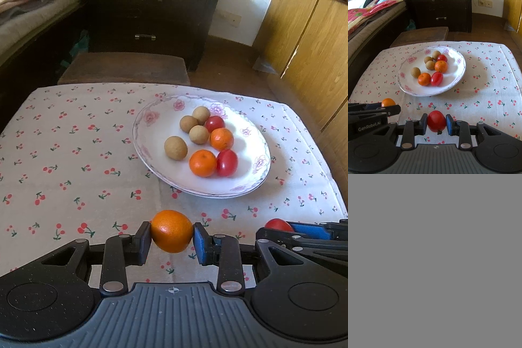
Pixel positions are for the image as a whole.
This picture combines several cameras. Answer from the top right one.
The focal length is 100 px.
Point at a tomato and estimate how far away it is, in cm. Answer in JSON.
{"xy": [436, 121], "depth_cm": 12.7}
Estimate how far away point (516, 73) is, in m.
0.217
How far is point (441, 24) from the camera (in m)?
0.766
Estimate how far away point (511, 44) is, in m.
0.657
